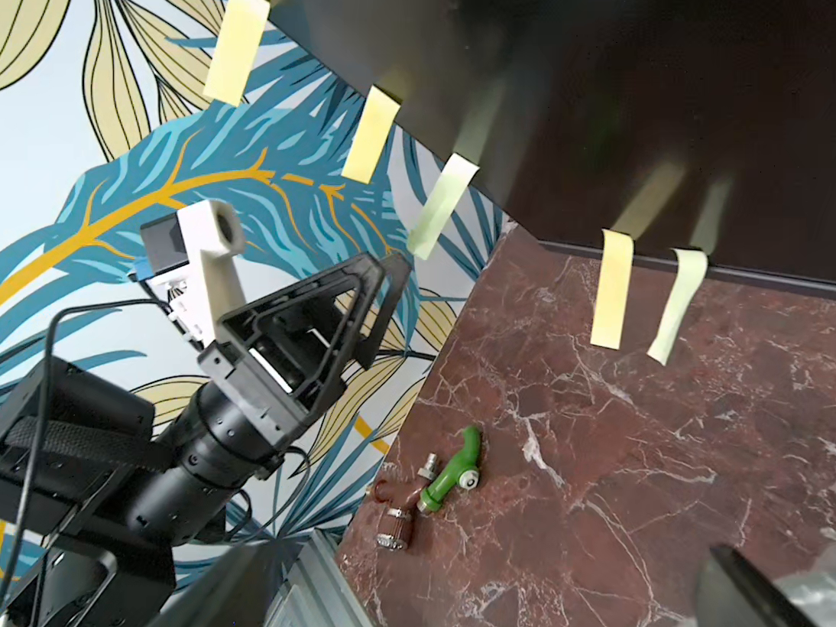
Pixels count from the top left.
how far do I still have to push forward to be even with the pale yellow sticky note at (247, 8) About 23.5 centimetres
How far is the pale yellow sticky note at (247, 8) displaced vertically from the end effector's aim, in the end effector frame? Up: 8.4 centimetres
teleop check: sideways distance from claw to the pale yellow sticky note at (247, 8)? Left: 12.2 centimetres
